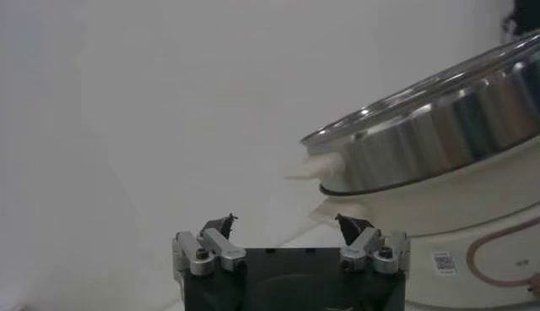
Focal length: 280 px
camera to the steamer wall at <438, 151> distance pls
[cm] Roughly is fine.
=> About 23 cm from the camera.
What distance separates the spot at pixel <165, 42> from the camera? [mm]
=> I'd say 582 mm.
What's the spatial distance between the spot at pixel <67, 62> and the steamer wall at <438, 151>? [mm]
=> ~651 mm
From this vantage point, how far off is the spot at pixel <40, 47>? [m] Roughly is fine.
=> It's about 0.53 m away.
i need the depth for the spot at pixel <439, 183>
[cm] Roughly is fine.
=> Roughly 24 cm from the viewpoint.
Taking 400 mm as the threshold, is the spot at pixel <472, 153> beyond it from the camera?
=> No
